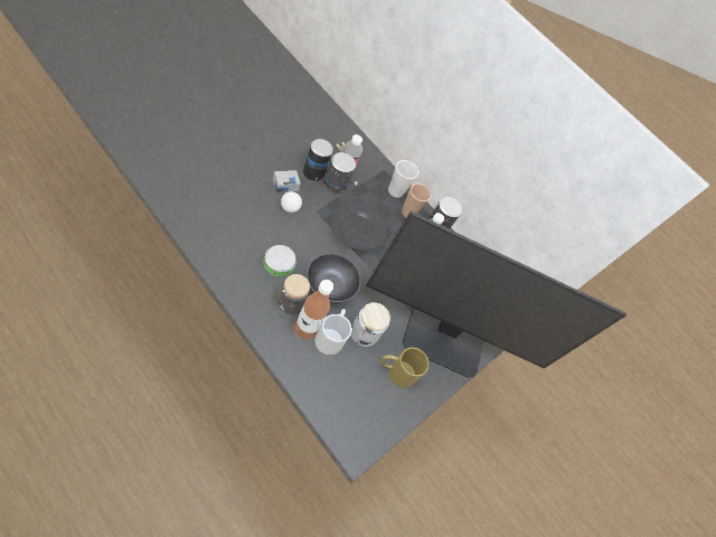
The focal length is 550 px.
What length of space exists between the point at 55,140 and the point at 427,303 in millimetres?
1960

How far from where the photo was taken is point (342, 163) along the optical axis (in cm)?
160.0

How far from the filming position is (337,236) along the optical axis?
157.6 centimetres

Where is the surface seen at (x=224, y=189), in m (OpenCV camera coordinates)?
(-0.381, -0.225, 1.570)

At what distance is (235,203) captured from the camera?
1558 millimetres

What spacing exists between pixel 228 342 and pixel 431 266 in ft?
3.850

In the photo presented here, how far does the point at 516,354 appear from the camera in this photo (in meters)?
1.461

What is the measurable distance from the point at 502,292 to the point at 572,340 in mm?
225

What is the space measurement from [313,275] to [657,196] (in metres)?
0.973

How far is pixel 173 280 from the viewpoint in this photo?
2.268 meters

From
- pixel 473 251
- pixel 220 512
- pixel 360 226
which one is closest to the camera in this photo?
pixel 473 251

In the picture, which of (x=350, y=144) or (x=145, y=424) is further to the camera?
(x=145, y=424)

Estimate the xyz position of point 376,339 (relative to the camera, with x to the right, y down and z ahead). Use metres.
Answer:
(0.047, 0.182, 1.409)

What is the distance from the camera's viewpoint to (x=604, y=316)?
1.229m

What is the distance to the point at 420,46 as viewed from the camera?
6.239ft

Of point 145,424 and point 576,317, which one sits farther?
point 145,424

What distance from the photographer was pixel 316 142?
1.596m
